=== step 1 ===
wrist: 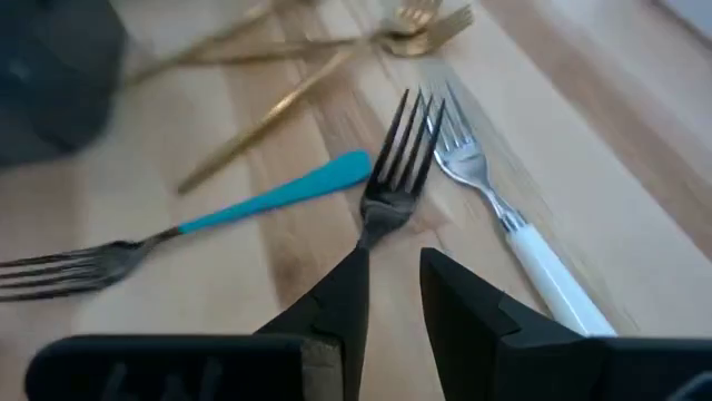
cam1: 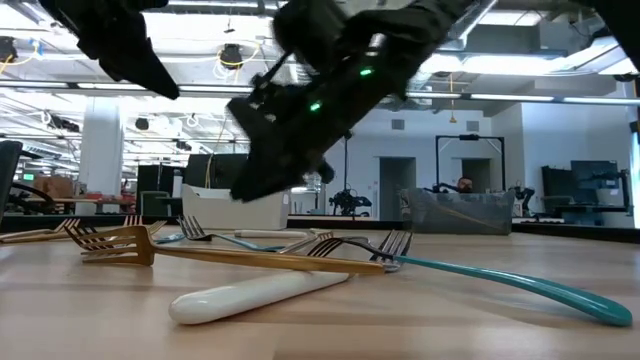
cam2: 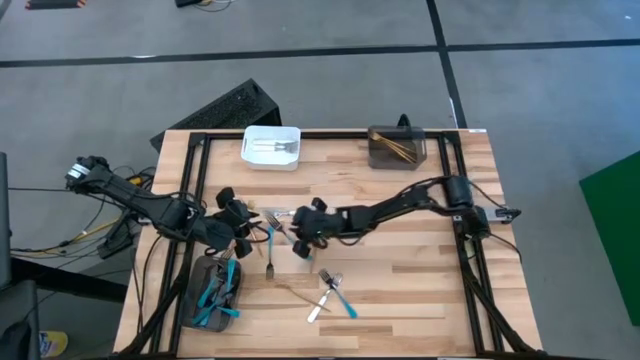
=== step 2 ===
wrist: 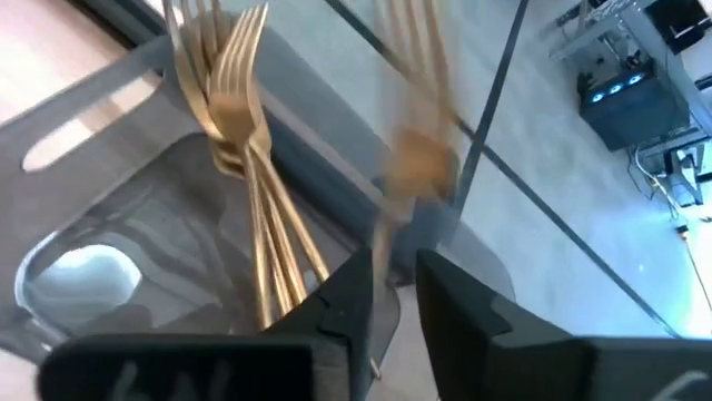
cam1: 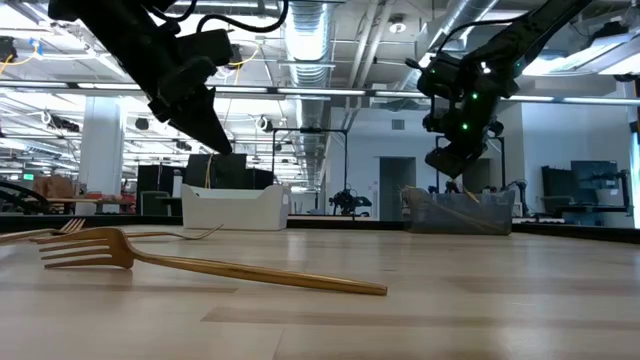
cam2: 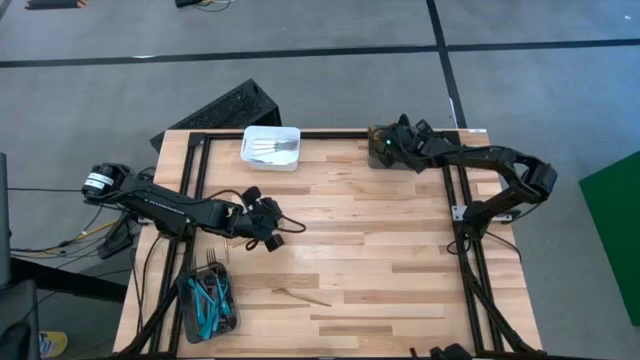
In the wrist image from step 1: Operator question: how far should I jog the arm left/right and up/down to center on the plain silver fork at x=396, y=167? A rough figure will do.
Move 7 mm right and 8 mm up to align with the plain silver fork at x=396, y=167.
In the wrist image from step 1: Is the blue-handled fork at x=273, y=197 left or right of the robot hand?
Looks like left.
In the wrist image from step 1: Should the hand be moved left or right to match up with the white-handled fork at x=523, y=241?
I'm going with right.
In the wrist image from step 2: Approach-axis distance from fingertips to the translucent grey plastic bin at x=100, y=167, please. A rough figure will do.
73 mm in the pointing direction.
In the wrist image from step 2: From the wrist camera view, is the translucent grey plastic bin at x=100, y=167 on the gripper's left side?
Yes
